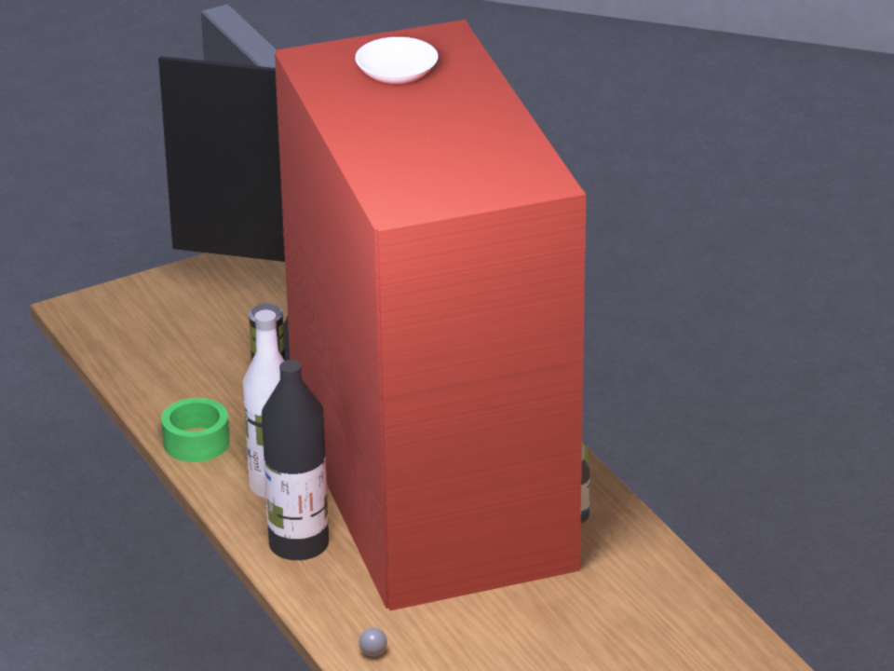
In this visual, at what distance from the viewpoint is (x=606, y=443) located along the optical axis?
6.032 metres

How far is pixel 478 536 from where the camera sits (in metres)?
4.208

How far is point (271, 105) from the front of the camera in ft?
14.975

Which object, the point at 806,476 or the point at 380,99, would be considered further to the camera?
the point at 806,476

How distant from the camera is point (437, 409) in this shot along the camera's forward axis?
4.065 metres

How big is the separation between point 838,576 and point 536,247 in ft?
6.220

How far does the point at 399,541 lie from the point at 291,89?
65.5 cm

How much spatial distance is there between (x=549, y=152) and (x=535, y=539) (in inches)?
22.52

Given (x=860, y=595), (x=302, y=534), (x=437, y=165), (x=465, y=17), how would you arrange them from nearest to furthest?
(x=437, y=165)
(x=302, y=534)
(x=860, y=595)
(x=465, y=17)

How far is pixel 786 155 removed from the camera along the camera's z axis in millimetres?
6966

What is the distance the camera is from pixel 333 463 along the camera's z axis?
14.447 ft

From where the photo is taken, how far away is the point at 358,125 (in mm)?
4108

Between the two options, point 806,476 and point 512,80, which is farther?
point 512,80

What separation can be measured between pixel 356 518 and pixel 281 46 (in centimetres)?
327.6

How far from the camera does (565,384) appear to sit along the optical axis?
4.110 m

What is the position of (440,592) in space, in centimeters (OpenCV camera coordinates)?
(-1.0, 36.3, 424.2)

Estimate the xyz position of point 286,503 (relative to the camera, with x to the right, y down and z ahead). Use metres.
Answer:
(-0.229, 0.240, 4.274)

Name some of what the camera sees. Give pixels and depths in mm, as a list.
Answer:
- ball (372,641): 4125 mm
- bowl (396,60): 4250 mm
